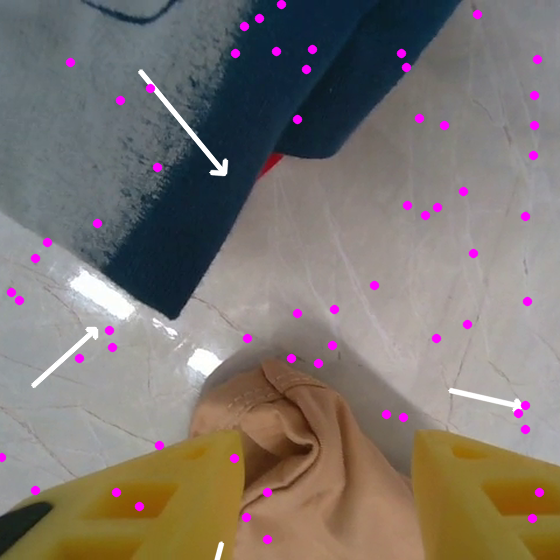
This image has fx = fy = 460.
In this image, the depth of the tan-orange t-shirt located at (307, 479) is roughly 0.13 meters.
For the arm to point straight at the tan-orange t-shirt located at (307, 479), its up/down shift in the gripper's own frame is 0.04 meters down.
